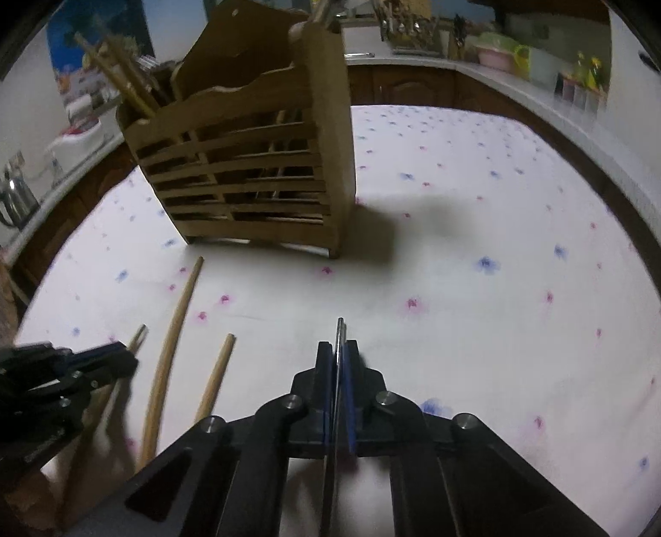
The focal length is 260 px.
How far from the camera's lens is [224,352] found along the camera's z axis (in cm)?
13.2

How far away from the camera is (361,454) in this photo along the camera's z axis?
6.2 centimetres

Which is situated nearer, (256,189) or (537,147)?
(256,189)

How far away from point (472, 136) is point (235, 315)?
354 mm

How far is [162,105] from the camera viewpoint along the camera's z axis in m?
0.14

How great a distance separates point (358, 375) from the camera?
3.65 inches

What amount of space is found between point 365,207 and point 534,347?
6.11 inches

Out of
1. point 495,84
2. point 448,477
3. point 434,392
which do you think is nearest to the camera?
point 448,477

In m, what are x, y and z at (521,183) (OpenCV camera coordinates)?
(0.191, -0.089, 0.204)

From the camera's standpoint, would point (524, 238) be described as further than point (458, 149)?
No

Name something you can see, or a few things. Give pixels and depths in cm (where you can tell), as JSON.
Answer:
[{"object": "thin metal utensil", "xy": [333, 450]}, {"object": "table", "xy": [499, 245], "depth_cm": 15.7}, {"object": "kitchen counter", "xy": [520, 83]}, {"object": "kettle", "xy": [12, 198]}]

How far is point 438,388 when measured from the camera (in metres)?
0.11

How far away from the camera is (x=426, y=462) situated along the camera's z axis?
50 millimetres

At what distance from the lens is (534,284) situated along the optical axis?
132mm

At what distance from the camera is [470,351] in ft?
0.38

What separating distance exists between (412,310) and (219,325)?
113 mm

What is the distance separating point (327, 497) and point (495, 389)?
0.09 m

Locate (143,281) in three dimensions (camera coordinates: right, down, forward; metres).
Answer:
(-0.161, 0.009, 0.185)
